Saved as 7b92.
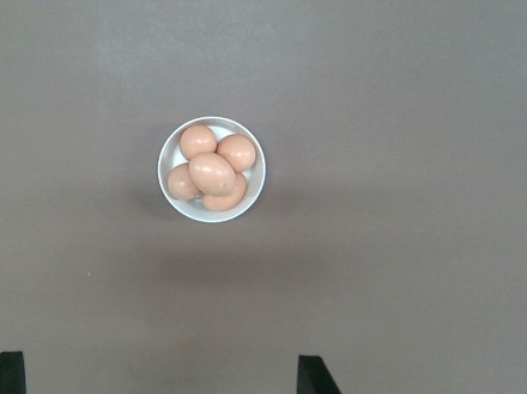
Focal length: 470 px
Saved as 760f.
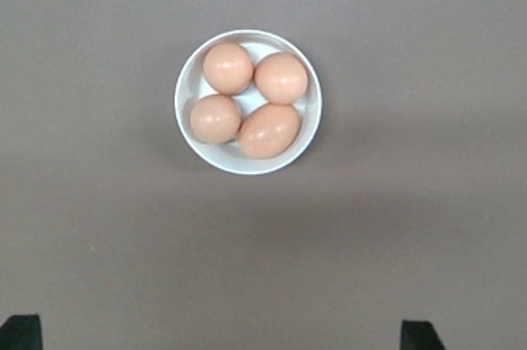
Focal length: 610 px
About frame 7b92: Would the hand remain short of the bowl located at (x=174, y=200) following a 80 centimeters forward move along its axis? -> No.
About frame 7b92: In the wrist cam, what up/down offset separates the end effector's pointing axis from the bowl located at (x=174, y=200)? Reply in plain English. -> About 1.3 centimeters up.
